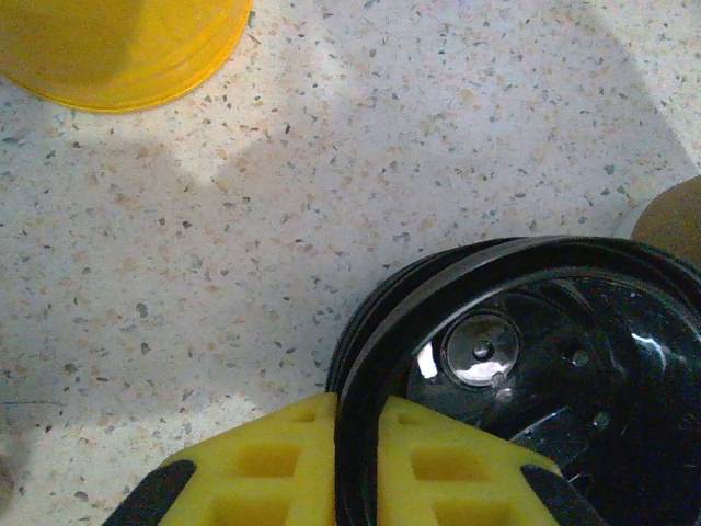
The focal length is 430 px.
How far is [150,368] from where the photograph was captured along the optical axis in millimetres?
131

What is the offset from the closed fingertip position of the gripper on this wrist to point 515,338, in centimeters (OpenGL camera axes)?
(4.0, 1.5, -1.2)

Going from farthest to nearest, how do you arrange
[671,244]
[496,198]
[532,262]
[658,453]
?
[496,198]
[671,244]
[658,453]
[532,262]

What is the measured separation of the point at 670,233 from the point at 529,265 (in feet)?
0.262

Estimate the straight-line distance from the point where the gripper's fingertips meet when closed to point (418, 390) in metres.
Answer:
0.020

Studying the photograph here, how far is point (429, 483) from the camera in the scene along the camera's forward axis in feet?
0.194

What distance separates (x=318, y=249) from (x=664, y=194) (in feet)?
0.380

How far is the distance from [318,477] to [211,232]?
95 millimetres

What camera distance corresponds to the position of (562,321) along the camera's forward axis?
0.339 feet

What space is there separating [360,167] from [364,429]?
90 millimetres

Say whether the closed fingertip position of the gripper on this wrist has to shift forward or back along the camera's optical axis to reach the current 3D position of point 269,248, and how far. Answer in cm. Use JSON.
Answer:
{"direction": "forward", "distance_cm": 4.5}

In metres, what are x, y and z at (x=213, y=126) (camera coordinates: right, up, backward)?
(-0.045, 0.045, -0.140)

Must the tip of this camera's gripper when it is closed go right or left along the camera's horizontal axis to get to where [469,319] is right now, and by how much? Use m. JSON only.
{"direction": "right", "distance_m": 0.027}

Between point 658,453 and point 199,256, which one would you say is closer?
point 658,453

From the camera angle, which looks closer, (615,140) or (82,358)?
(82,358)

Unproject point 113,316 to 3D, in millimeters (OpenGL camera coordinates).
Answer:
(-73, -17, -131)

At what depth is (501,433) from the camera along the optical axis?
107 millimetres

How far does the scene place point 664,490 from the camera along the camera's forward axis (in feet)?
0.315

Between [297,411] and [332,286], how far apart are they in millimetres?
62

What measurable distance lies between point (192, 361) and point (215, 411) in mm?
17

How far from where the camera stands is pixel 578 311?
0.101 m

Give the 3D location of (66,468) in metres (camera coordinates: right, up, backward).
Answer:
(-0.085, -0.061, -0.125)

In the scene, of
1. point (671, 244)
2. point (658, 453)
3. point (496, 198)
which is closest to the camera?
point (658, 453)

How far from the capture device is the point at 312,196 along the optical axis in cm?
14.2

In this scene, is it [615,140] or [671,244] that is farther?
[615,140]

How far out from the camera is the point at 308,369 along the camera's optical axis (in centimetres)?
13.7

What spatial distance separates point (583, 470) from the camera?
10.5 cm
